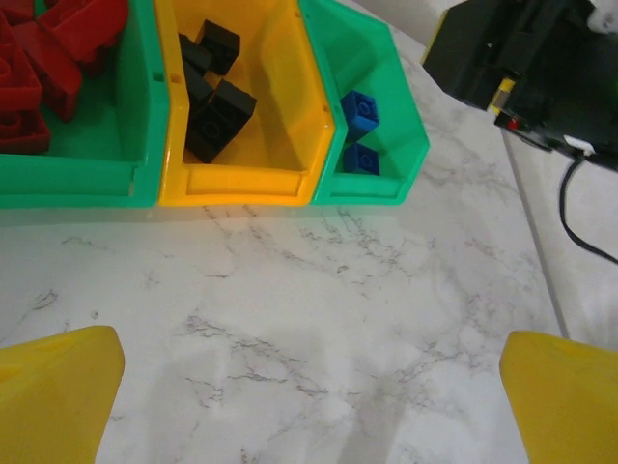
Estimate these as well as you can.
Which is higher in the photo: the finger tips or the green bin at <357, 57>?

The green bin at <357, 57>

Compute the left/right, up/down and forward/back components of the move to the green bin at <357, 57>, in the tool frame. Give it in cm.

Right: 4.5 cm, up: 3.6 cm and forward: 36.7 cm

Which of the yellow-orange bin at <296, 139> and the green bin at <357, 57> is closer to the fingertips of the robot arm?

The yellow-orange bin

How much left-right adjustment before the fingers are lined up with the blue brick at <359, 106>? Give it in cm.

Right: 4.4 cm

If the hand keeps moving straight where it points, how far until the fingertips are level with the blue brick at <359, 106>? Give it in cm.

31.4 cm

